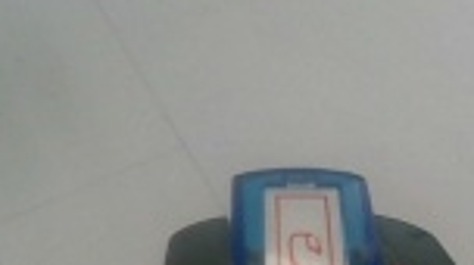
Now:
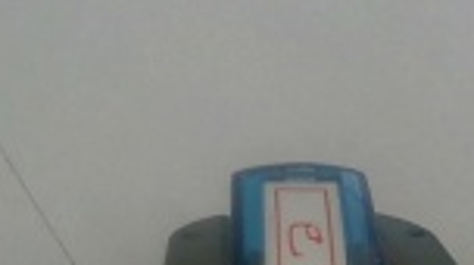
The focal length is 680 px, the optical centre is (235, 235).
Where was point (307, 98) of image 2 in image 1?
[433, 221]
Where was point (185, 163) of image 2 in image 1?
hidden
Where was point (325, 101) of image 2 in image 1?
[445, 224]
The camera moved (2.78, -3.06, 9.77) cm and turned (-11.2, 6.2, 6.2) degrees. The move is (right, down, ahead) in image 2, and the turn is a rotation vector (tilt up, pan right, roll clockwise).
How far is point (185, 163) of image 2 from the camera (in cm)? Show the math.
Same point in image 1: hidden, so can't triangulate
Depth ≈ 16.8 cm
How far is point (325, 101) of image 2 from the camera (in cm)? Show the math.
Same point in image 1: (445, 224)
Lens distortion: small
Without the rotation = (445, 224) rotated by (11.2, -6.2, -6.2) degrees = (361, 72)
Shift in x = 361 - 325 = 36 px
Pixels from centre = 361 - 235 = 126 px
Depth = (focal length · move right - pixels from centre · move ahead) / shift = (680 · 2.78 - 126 · 9.77) / 36 = (1890.4 - 1231.02) / 36 = 659.38 / 36 = 18.3 cm
